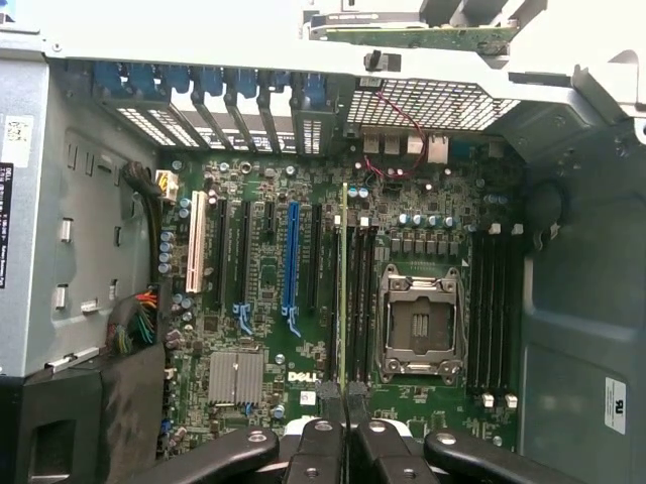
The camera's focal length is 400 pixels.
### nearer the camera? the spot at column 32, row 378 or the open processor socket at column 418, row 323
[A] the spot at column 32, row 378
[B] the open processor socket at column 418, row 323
[A] the spot at column 32, row 378

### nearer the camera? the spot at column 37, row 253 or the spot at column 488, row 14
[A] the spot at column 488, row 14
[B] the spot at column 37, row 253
[B] the spot at column 37, row 253

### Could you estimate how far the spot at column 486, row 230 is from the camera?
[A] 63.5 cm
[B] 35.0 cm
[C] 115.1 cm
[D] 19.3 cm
[B] 35.0 cm

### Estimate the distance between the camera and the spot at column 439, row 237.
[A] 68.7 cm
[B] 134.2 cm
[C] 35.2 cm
[C] 35.2 cm

